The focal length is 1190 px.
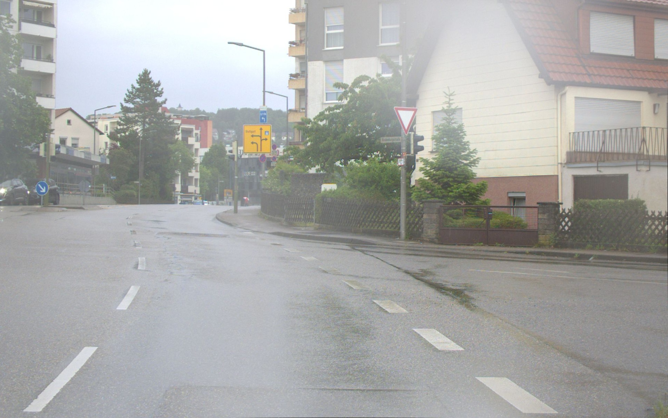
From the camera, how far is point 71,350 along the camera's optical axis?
1066cm

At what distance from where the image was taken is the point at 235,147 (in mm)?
62318

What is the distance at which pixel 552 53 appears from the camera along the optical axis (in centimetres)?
3273

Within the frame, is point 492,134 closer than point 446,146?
Yes

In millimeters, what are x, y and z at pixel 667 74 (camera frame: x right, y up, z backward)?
(9655, 3706, -34247)

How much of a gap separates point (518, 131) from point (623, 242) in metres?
6.77

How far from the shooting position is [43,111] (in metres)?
75.9

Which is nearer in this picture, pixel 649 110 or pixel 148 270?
pixel 148 270

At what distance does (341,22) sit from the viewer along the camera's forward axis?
2548 inches

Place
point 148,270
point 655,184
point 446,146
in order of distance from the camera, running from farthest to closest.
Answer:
1. point 446,146
2. point 655,184
3. point 148,270

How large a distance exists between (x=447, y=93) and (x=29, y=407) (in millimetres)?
30678

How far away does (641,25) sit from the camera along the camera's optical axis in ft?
113

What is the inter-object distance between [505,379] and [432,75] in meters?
29.4

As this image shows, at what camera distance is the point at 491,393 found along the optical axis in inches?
352

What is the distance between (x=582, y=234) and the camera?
28403 mm

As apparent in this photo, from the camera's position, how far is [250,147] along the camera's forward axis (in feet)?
205

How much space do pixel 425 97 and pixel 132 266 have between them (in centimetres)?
2029

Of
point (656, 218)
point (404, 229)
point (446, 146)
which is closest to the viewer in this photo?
point (656, 218)

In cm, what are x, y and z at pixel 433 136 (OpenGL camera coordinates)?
(329, 220, -3860)

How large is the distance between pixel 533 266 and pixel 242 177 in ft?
136

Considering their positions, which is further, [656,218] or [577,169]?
[577,169]

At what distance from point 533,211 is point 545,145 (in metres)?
2.00

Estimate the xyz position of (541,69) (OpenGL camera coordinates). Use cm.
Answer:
(592, 378, -3361)
